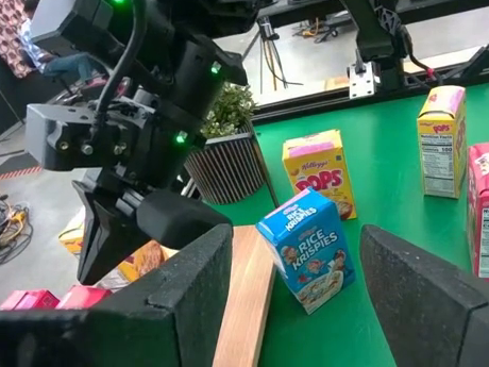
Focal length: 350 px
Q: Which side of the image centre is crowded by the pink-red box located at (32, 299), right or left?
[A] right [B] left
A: B
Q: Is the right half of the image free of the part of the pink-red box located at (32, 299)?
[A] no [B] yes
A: B
